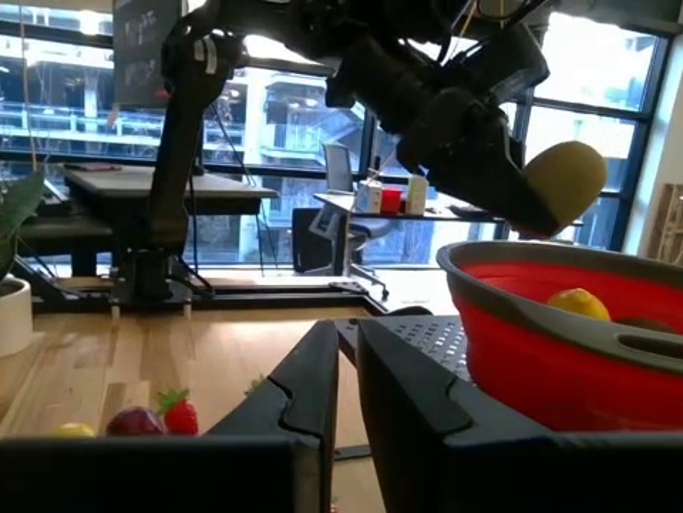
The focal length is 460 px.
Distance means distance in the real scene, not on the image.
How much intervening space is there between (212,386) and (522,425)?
50.4cm

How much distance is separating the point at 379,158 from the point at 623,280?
3450 millimetres

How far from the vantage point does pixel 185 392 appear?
44.6 cm

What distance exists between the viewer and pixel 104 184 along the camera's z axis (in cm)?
103.6

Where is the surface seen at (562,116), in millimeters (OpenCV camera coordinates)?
(1908, -1216, 4119)

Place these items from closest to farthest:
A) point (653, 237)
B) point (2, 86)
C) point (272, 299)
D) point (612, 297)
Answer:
point (612, 297)
point (272, 299)
point (2, 86)
point (653, 237)

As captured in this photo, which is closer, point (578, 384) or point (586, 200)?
point (578, 384)

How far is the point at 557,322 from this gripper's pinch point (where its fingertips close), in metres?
0.126

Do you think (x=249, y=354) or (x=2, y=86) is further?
(x=2, y=86)

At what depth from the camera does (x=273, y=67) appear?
336.9 cm

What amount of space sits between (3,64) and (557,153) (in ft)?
12.234

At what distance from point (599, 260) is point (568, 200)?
91mm

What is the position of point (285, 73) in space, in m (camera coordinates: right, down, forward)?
(-0.423, -1.358, 3.398)

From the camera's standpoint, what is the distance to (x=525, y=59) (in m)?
0.329

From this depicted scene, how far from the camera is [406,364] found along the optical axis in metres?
0.081

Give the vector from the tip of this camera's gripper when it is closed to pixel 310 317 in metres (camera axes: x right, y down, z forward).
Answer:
(-0.055, 0.083, 0.663)

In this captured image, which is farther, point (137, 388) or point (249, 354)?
point (249, 354)

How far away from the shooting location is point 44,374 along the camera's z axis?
0.501m

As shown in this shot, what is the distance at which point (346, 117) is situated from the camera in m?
3.603

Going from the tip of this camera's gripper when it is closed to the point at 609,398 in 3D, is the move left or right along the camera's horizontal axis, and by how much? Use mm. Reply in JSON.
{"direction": "right", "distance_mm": 113}

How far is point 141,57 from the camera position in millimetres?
1244

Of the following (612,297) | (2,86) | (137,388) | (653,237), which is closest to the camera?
(612,297)

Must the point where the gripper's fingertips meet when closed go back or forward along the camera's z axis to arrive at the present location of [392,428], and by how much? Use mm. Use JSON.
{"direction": "back", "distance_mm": 32}

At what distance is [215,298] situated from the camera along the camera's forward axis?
75.9 cm

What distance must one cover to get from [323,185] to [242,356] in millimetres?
3143

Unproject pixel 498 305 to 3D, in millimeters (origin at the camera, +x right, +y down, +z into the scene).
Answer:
(77, 24, 232)

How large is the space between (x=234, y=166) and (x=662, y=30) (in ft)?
12.502
